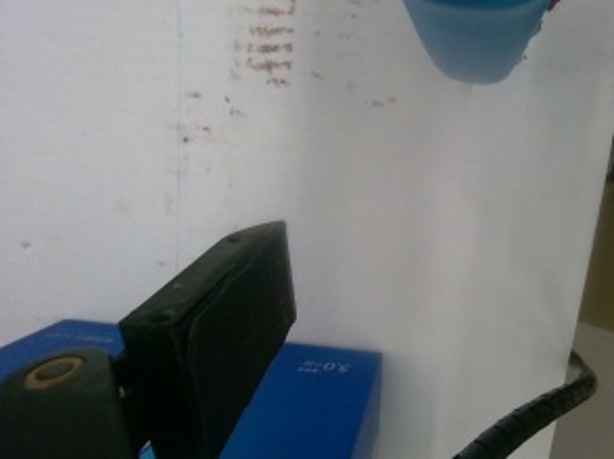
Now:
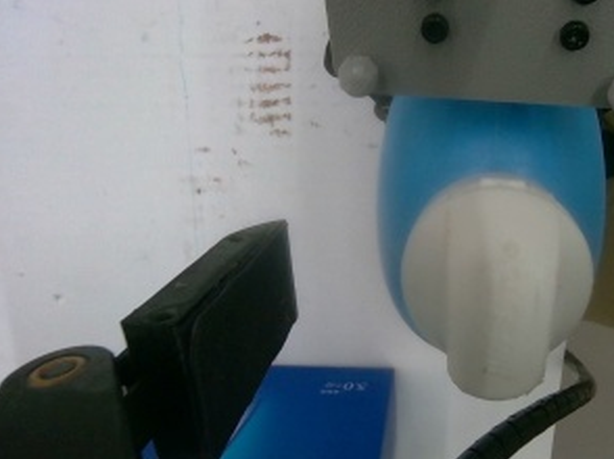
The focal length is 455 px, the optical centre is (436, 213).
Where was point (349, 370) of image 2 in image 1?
[333, 350]
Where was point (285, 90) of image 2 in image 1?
[286, 35]
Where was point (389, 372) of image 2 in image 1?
[376, 356]
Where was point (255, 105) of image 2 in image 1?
[254, 49]
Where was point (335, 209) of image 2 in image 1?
[331, 171]
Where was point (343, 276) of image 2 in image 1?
[334, 246]
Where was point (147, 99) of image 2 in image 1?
[137, 35]
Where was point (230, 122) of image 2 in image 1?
[225, 66]
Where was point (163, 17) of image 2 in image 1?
out of view
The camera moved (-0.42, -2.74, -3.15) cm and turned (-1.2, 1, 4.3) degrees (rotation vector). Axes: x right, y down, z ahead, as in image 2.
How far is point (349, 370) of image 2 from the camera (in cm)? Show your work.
Match in image 1: (333, 350)
Lens distortion: small
Corrected for the turn = (333, 350) rotated by (1.2, -1, -4.3) degrees = (335, 348)
Shift in y = 348 − 370 = -22 px
Pixels from centre = 348 − 213 = 135 px
Depth = (focal length × move down − pixels from centre × move ahead) / shift = (455 × (-2.74) − 135 × (-3.15)) / (-22) = (-1246.7 − (-425.25)) / (-22) = -821.45 / (-22) = 37.3 cm
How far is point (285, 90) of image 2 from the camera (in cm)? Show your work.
Match in image 1: (286, 35)
Lens distortion: small
Corrected for the turn = (286, 35) rotated by (1.2, -1, -4.3) degrees = (262, 35)
Shift in y = 35 − 90 = -55 px
Pixels from centre = 35 − 213 = -178 px
Depth = (focal length × move down − pixels from centre × move ahead) / shift = (455 × (-2.74) − (-178) × (-3.15)) / (-55) = (-1246.7 − 560.7) / (-55) = -1807.4 / (-55) = 32.9 cm
